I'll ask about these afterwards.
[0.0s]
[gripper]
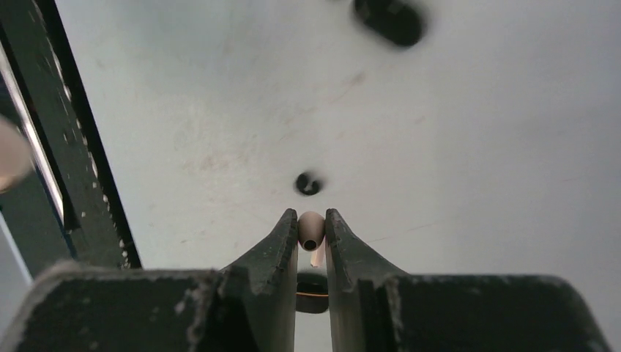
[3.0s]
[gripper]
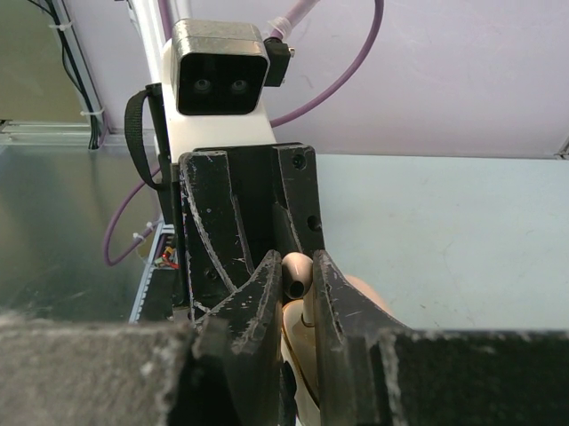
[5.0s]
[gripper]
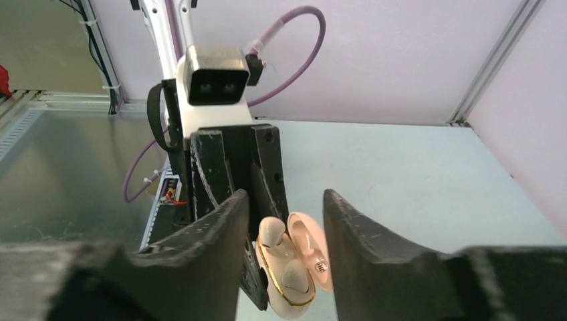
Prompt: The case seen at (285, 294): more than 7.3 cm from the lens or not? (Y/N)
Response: Y

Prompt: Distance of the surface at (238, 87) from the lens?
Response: The depth is 22.1 cm.

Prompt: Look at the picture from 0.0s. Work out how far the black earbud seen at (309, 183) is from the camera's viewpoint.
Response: I'd say 32.4 cm.

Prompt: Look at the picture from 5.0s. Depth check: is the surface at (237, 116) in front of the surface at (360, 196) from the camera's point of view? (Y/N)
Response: Y

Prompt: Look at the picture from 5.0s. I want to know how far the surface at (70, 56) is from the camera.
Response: I'd say 90.9 cm.

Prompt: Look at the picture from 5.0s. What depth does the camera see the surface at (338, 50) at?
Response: Roughly 73.9 cm from the viewpoint.

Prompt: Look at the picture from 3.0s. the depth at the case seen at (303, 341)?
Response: 13.5 cm.

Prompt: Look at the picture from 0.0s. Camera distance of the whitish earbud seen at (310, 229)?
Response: Depth: 13.9 cm.

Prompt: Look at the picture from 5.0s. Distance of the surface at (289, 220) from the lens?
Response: Looks like 18.9 cm.

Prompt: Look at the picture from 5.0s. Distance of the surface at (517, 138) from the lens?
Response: 71.6 cm.

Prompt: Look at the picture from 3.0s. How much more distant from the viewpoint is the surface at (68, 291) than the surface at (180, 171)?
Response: It's 33.9 cm deeper.

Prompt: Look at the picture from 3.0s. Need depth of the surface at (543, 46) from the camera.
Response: The depth is 67.6 cm.

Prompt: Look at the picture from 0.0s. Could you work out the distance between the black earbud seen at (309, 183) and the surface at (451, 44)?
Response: Around 18.6 cm, point to point.

